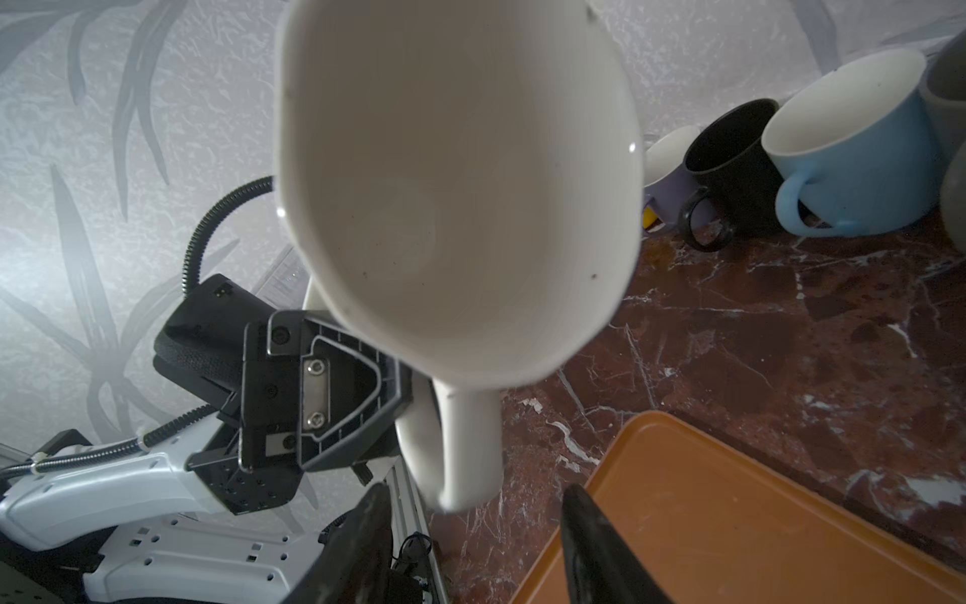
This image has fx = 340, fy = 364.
The shallow brown plastic tray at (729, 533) is at a depth of 23.8 cm.
The lateral move that lines the hand up with the shallow brown plastic tray is 18.4 cm right.
